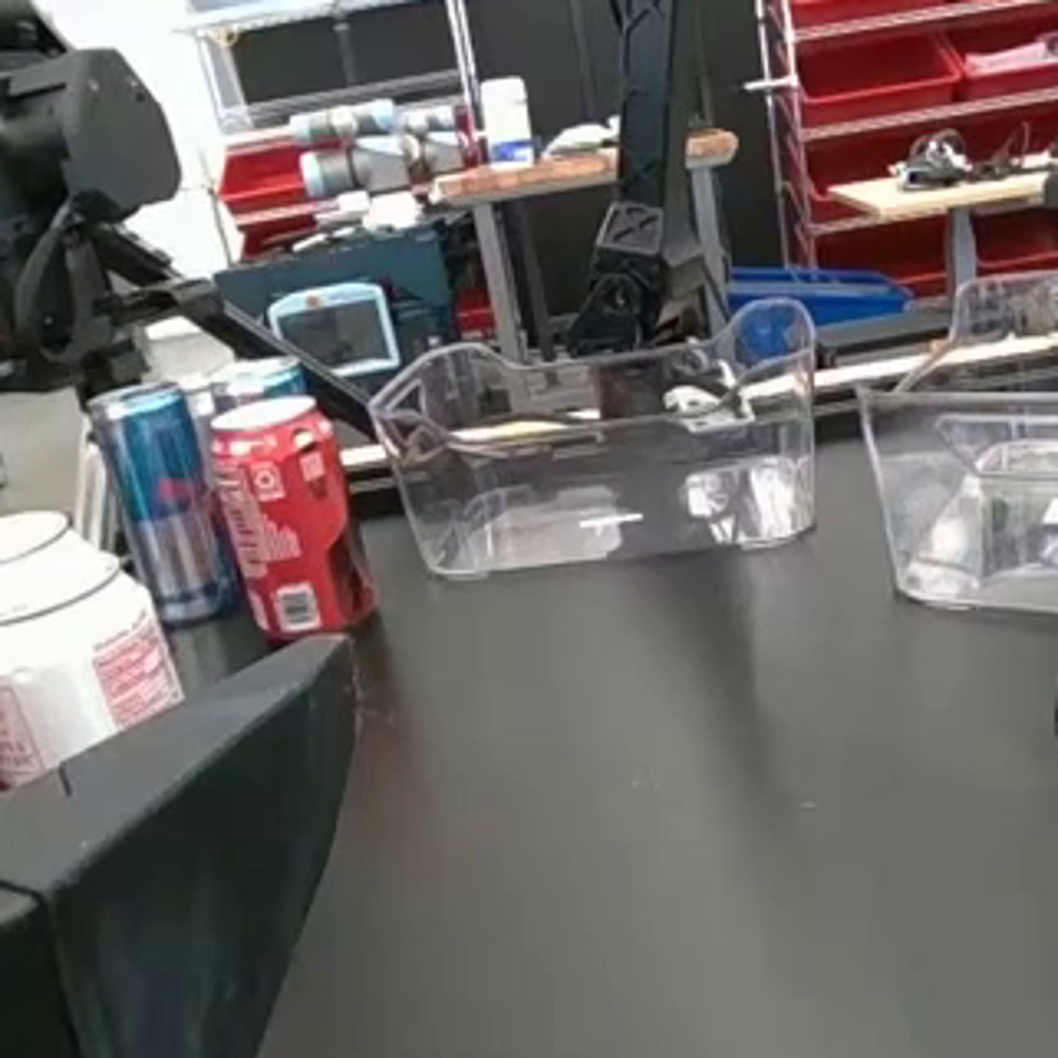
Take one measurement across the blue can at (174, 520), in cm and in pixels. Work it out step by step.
Real size: about 14.2 cm
Edges: (132, 386), (205, 619)
Apparent size = sqrt((205 - 132)^2 + (619 - 386)^2) = 244 px
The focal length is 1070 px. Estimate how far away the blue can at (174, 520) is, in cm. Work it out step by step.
Distance from the camera = focal length * real size / apparent size = 1070 * 14.2 / 244 = 62.3 cm
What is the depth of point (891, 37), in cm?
301.0
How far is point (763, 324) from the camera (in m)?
0.65
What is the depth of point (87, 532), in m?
0.72
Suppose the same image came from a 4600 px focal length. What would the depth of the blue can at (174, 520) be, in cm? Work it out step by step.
Distance from the camera = focal length * real size / apparent size = 4600 * 14.2 / 244 = 267.7 cm
